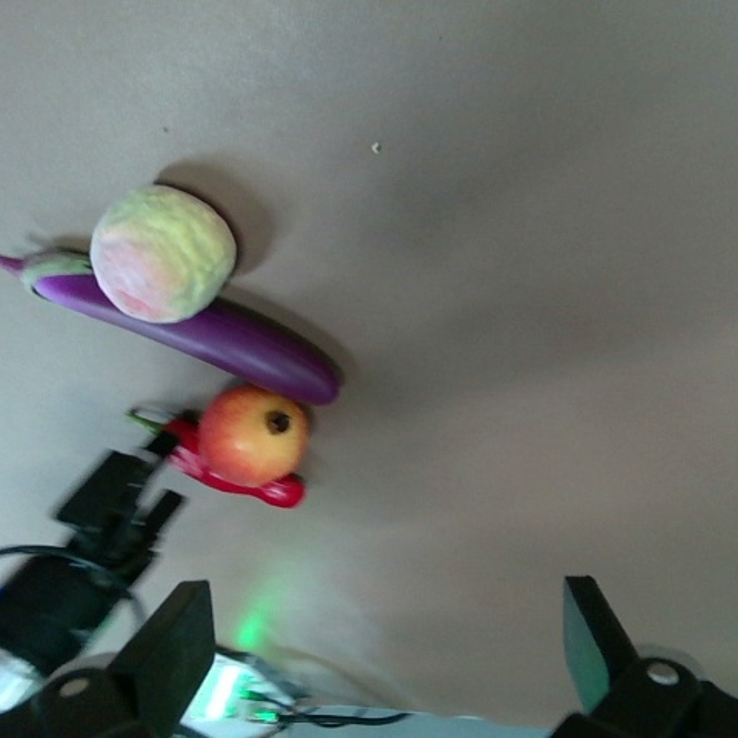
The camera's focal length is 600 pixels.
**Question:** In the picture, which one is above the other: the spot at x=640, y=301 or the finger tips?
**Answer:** the spot at x=640, y=301

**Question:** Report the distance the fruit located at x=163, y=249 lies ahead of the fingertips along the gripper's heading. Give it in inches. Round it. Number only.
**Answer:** 7

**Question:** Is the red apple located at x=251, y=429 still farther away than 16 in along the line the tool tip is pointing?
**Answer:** no

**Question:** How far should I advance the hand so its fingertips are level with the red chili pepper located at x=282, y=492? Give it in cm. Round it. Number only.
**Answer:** 35

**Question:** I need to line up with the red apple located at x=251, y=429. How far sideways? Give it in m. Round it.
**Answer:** 0.11 to the left

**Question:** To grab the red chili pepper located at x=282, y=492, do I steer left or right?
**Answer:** left

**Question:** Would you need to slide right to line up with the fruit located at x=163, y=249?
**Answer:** no

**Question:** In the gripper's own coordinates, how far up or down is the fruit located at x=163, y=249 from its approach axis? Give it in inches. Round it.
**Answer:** 4 up

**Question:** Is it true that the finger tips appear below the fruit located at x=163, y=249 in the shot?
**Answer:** yes

